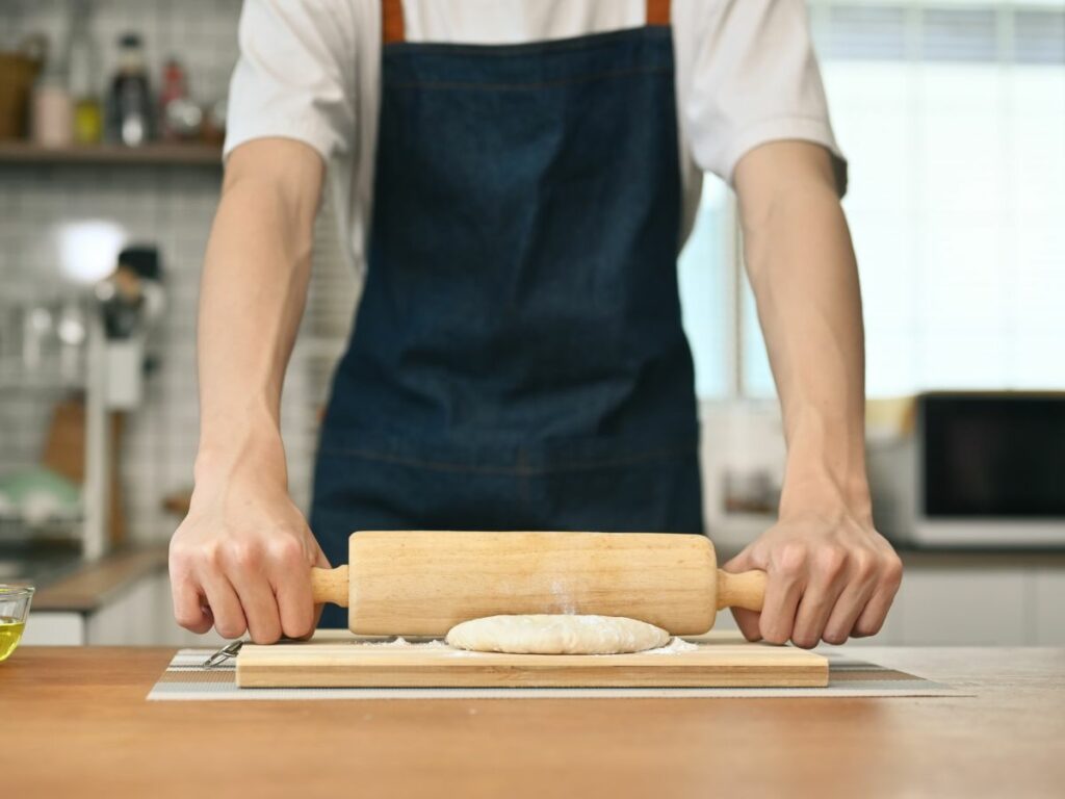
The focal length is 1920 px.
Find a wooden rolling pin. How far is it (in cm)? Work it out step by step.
Pixel: (531, 578)
Edge pixels: (311, 578), (764, 578)
Apparent size = 764 - 311 = 453 px
Real size ≈ 29.7 cm
Distance from the camera = focal length × real size / apparent size = 1920 × 29.7 / 453 = 125.9 cm
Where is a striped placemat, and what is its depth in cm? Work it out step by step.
Pixel: (845, 680)
Edge pixels: (154, 687), (960, 694)
Apparent size = √((960 - 154)² + (694 - 687)²) = 806 px
Real size ≈ 49.7 cm
Distance from the camera = focal length × real size / apparent size = 1920 × 49.7 / 806 = 118.4 cm
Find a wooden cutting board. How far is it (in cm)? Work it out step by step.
Pixel: (522, 669)
Edge pixels: (236, 665), (825, 669)
Apparent size = √((825 - 236)² + (669 - 665)²) = 589 px
Real size ≈ 36.0 cm
Distance from the camera = focal length × real size / apparent size = 1920 × 36.0 / 589 = 117.4 cm
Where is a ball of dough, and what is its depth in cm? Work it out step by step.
Pixel: (556, 634)
Edge pixels: (447, 634), (669, 636)
Apparent size = √((669 - 447)² + (636 - 634)²) = 222 px
Real size ≈ 13.9 cm
Distance from the camera = focal length × real size / apparent size = 1920 × 13.9 / 222 = 120.2 cm
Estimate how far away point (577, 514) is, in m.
1.640
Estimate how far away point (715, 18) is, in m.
1.642
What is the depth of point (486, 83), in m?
1.702
